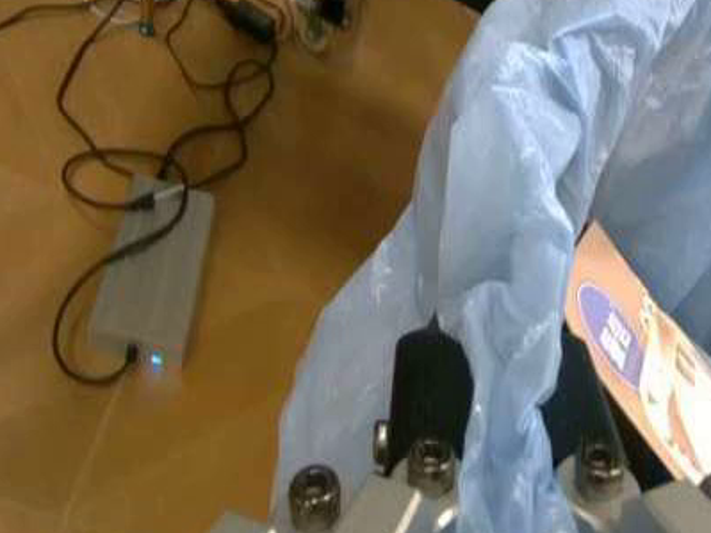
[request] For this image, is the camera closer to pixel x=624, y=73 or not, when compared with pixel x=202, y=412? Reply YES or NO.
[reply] YES
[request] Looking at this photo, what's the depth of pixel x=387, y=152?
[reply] 1.3 m
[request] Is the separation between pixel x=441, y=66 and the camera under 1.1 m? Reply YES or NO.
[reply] NO
